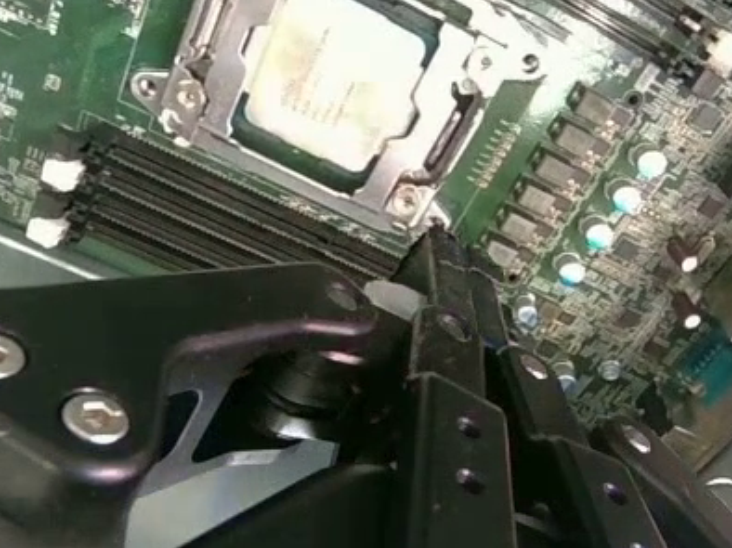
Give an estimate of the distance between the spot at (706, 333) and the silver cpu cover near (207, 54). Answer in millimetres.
About 183 millimetres.
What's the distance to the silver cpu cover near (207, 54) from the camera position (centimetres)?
I'd estimate 20.6 centimetres.
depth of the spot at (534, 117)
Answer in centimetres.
Close to 21.5 centimetres.
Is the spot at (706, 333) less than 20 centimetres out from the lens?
No
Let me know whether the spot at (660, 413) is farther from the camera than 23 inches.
No
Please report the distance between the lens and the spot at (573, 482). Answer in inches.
3.6 inches from the camera.
